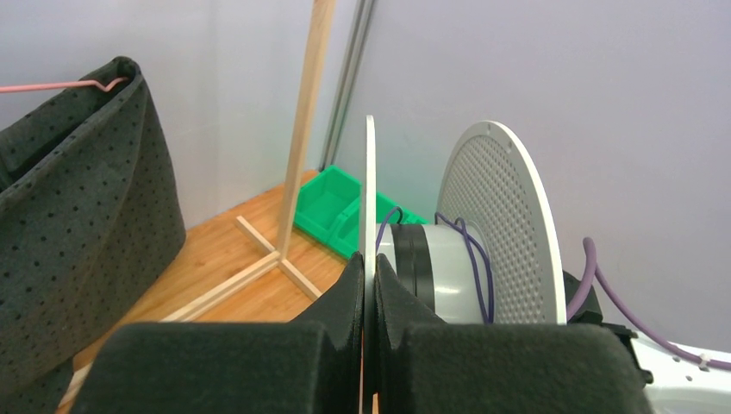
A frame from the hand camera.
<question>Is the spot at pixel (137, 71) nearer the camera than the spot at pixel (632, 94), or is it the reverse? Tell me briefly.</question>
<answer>The nearer one is the spot at pixel (137, 71).</answer>
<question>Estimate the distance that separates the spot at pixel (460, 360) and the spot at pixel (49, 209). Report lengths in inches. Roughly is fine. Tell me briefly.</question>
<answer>It's about 17 inches.</answer>
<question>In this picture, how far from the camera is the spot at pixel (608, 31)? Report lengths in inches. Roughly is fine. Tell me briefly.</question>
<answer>22 inches, roughly.</answer>
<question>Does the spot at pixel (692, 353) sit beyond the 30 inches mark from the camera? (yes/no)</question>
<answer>No.</answer>
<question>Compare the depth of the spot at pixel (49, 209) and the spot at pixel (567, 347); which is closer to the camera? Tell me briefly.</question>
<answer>That's the spot at pixel (567, 347).</answer>
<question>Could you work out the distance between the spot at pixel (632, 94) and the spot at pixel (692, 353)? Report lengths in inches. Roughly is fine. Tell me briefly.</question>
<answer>Estimated: 16 inches.</answer>
